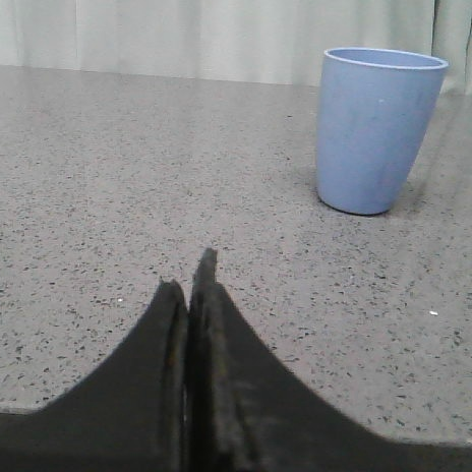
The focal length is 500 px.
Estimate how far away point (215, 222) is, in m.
0.34
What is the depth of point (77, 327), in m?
0.23
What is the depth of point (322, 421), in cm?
6.7
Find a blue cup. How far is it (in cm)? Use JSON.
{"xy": [378, 131], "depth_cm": 32.0}
